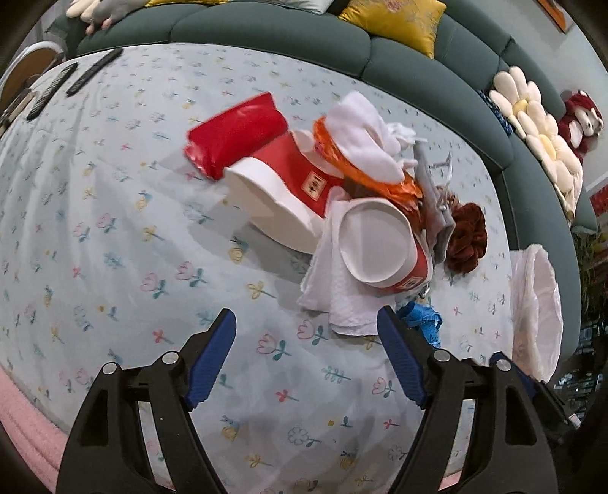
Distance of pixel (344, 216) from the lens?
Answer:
150 millimetres
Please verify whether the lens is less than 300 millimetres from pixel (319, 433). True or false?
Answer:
true
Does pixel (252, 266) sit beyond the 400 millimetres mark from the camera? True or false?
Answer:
false
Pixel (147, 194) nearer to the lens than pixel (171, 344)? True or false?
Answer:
false
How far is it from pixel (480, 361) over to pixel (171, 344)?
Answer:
308 millimetres
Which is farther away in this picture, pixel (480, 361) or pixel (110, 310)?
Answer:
pixel (480, 361)
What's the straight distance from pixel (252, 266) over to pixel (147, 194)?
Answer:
115 millimetres
